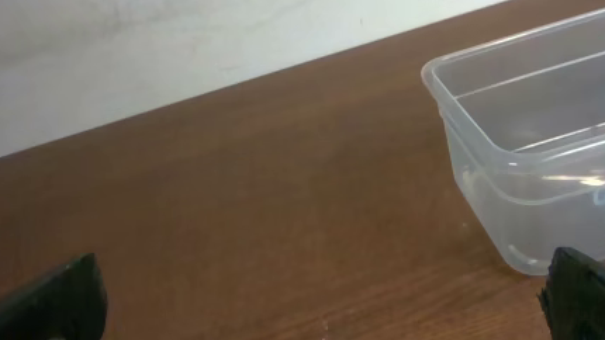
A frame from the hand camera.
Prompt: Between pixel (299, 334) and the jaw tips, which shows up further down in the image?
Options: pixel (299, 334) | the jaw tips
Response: pixel (299, 334)

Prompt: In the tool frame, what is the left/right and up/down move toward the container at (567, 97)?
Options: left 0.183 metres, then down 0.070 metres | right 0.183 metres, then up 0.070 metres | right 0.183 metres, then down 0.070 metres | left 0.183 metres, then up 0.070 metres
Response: right 0.183 metres, then down 0.070 metres

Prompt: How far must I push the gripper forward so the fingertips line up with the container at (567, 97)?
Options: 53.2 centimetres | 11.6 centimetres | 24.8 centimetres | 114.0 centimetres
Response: 24.8 centimetres

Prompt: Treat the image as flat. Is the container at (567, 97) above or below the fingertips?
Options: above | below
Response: above

